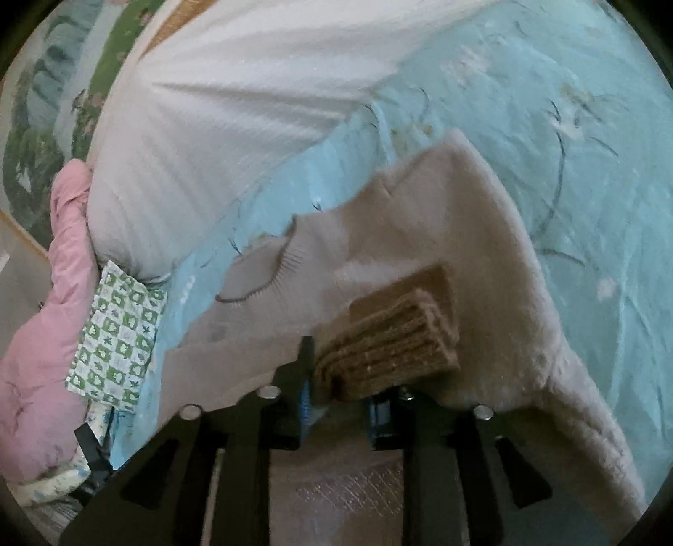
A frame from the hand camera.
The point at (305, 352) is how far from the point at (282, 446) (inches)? 1.7 inches
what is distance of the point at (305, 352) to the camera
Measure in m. 0.103 metres
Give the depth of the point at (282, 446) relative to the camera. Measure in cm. 6.5 centimetres
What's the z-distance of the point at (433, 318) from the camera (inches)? 3.1 inches
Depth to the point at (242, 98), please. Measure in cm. 28.2 centimetres
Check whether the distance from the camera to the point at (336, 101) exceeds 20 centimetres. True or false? true
